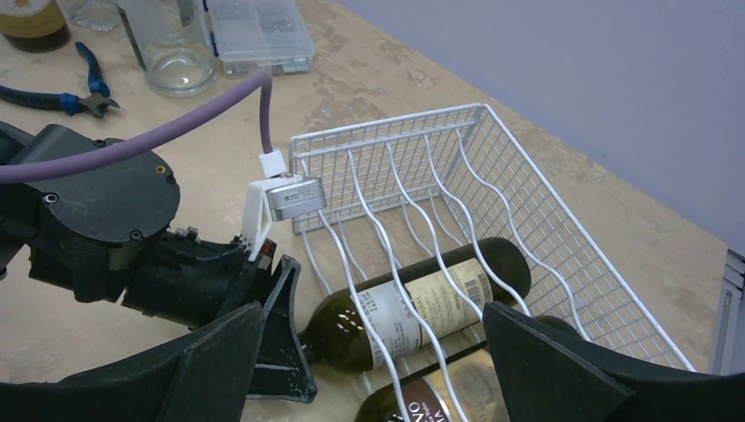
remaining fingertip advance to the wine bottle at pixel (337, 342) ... 75 mm
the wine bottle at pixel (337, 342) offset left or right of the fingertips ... 30 mm to the left
